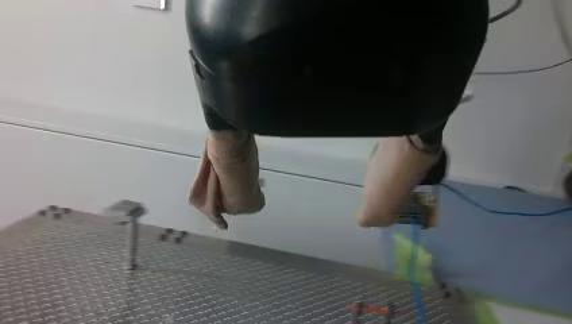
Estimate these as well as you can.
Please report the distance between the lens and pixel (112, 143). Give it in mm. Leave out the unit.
1235
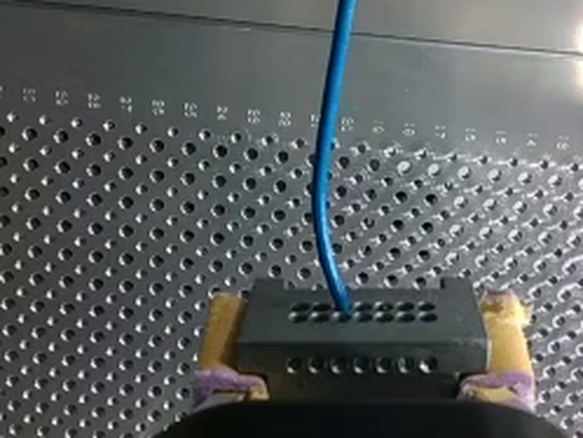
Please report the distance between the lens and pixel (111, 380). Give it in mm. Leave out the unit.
518
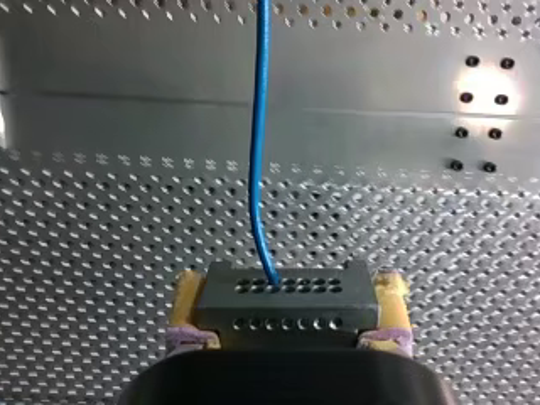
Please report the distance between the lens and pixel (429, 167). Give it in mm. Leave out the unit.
471
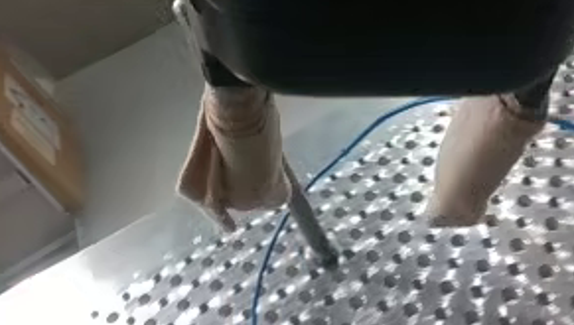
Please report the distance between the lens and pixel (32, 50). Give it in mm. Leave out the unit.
2341
